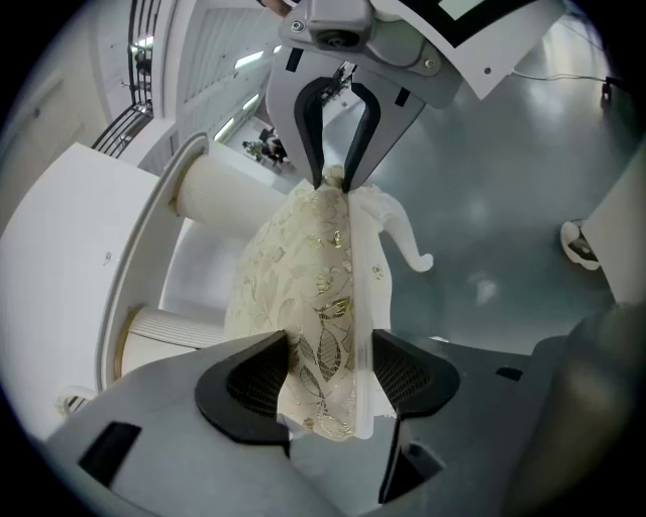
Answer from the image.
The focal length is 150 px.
Prompt: What's the distance from my viewpoint to the surface at (354, 162), in centimetres? Number only.
Response: 8.6

Prompt: Is distance camera to the surface at (332, 211) smaller than 5 cm? (yes/no)
Response: no

Prompt: Can you measure the surface at (332, 211) to the surface at (354, 162), in centimetres? Number only.
Response: 3.5

Prompt: how far away is the surface at (320, 270) from the camera in this shot
Use centimetres. Number only.
Response: 8.6

Prompt: which is nearer, the surface at (360, 168) or the surface at (268, 136)
Response: surface at (360, 168)

